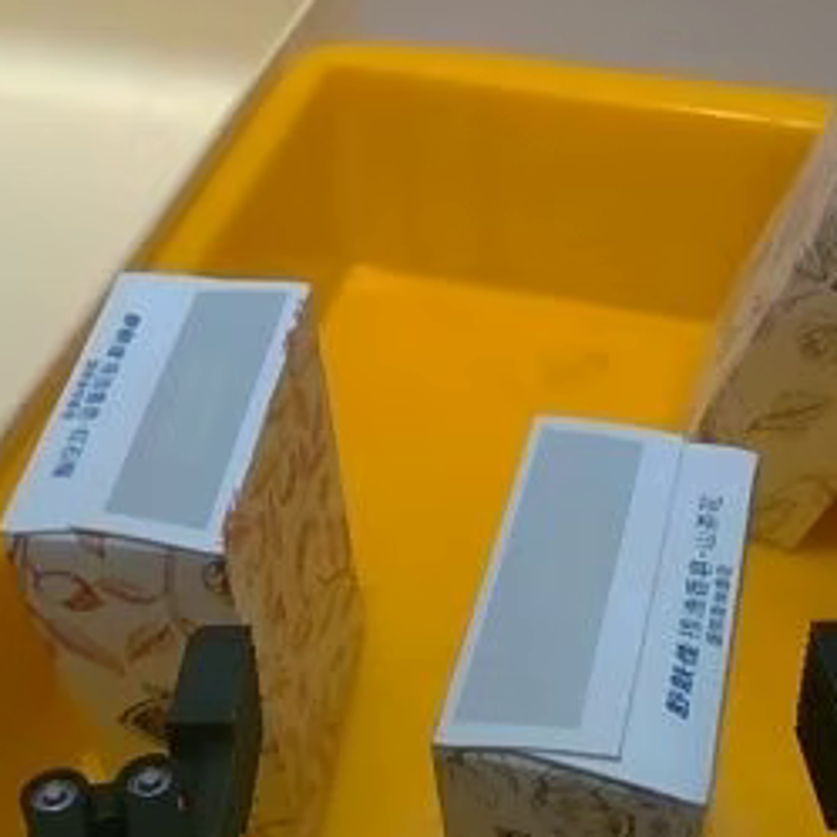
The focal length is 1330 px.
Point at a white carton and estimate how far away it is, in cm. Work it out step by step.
Location: (586, 704)
Opposite edges: (458, 667), (721, 705)
Size in pixels = √((721 − 458)² + (705 − 667)²) = 266 px
Physical size ≈ 3.4 cm
Distance = focal length × physical size ÷ size in pixels = 1330 × 3.4 ÷ 266 = 17.0 cm
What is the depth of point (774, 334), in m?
0.27
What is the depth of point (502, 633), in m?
0.18
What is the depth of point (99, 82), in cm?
47.2
